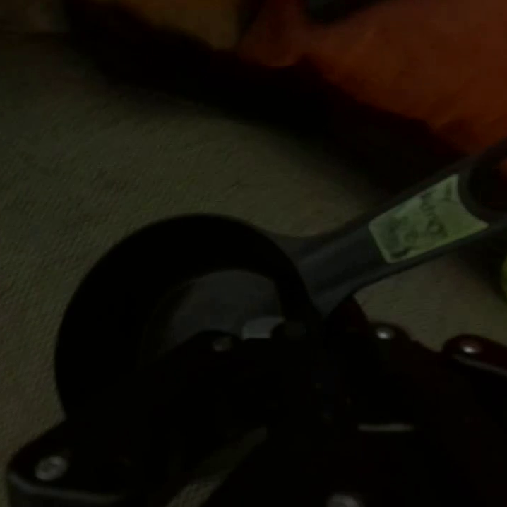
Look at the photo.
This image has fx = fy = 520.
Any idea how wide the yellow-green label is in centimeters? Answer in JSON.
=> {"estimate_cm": 1.5}
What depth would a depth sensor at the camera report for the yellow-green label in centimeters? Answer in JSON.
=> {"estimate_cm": 13.7}
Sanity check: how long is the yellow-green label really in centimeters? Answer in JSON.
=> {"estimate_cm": 2.4}
